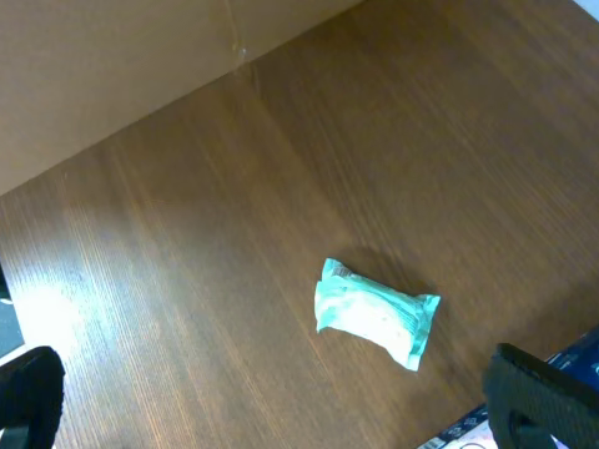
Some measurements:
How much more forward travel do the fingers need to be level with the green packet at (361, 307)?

Approximately 9.6 in.

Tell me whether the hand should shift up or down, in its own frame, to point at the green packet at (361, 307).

Down.

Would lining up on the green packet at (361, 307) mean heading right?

yes

